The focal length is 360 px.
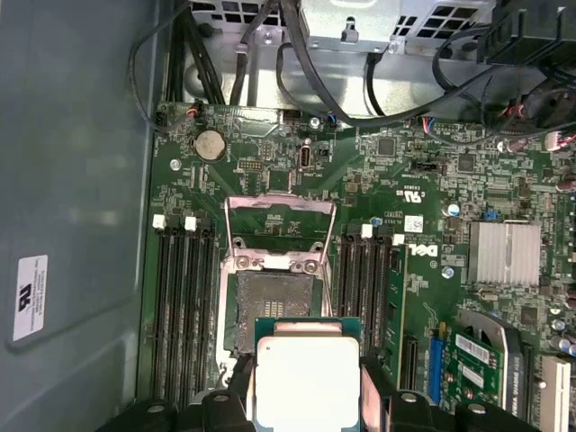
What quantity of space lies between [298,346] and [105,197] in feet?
0.411

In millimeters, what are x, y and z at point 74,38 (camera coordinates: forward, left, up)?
(144, 87, 74)

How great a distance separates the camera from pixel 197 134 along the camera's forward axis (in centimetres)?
24.4

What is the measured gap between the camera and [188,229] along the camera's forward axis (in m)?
0.231

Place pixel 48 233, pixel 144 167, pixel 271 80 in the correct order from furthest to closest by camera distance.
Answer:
pixel 271 80, pixel 144 167, pixel 48 233

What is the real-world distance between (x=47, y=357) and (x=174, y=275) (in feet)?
0.330

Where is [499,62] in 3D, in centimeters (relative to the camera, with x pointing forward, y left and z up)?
(20.8, -12.5, 9.3)

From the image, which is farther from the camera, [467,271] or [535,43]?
[467,271]

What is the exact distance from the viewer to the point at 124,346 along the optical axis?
0.230 metres

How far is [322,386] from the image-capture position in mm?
147

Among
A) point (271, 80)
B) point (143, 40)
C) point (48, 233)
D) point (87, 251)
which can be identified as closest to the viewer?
point (48, 233)

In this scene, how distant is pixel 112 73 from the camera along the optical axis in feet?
0.606

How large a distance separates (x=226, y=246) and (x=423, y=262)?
13.9 centimetres

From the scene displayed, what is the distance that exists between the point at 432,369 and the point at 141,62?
280mm

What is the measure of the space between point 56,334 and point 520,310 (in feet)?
0.938

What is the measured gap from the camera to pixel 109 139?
18.5 centimetres

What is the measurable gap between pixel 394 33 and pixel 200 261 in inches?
8.44

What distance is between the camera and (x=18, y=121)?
115mm

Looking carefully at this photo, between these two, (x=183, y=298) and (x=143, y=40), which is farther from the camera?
(x=183, y=298)

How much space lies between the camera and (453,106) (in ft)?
0.855

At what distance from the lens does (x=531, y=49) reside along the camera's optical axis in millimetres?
191

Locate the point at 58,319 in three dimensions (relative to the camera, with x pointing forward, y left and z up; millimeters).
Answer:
(153, 99, -43)

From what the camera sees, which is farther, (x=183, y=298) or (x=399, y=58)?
(x=399, y=58)
